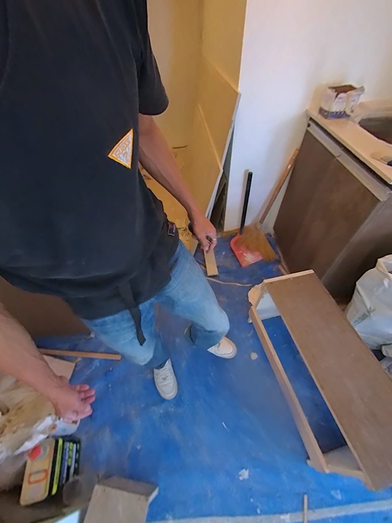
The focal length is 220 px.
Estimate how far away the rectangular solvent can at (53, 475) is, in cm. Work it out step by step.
Endpoints: (50, 437), (50, 497)
Physical span ~ 23.6 cm
Span in pixels = 497 - 437 = 60 px
Depth = focal length * physical span / span in pixels = 220 * 23.6 / 60 = 86.5 cm
